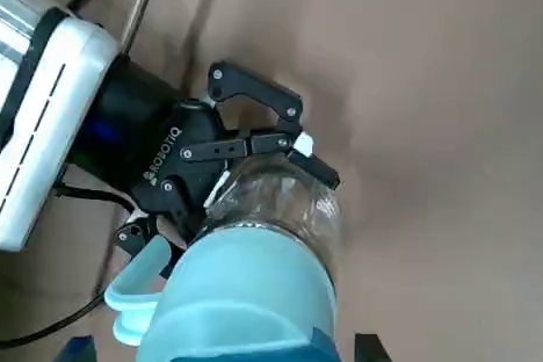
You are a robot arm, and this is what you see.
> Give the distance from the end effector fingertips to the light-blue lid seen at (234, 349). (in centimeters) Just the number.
3.0
